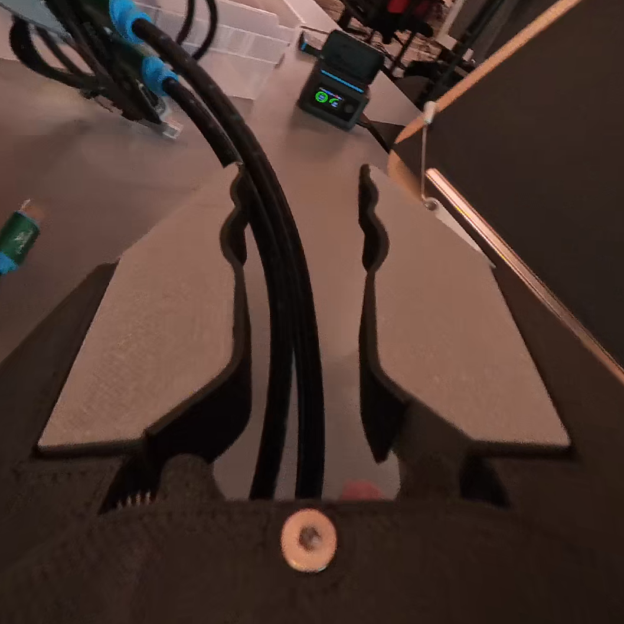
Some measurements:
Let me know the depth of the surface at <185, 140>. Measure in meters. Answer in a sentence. The surface at <185, 140> is at a depth of 0.398 meters.
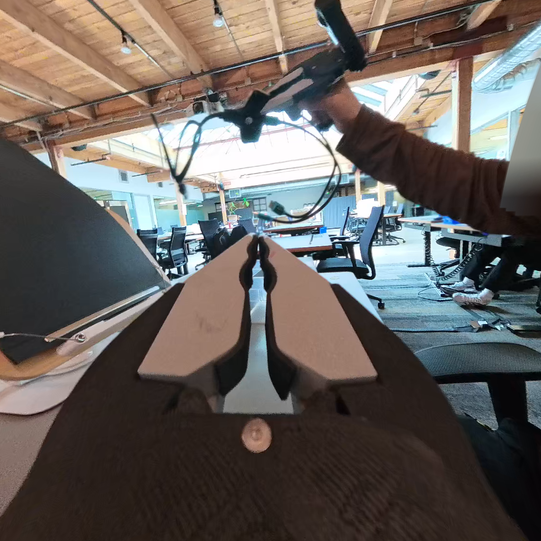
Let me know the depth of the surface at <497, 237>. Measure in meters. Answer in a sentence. The surface at <497, 237> is at a depth of 1.881 meters.
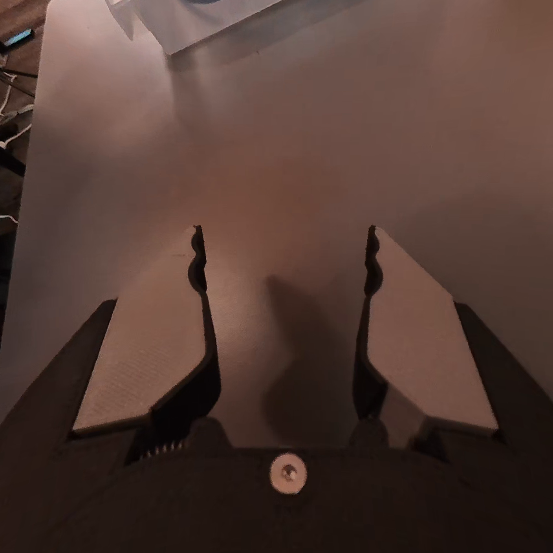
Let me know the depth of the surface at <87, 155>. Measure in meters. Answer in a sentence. The surface at <87, 155> is at a depth of 0.265 meters.
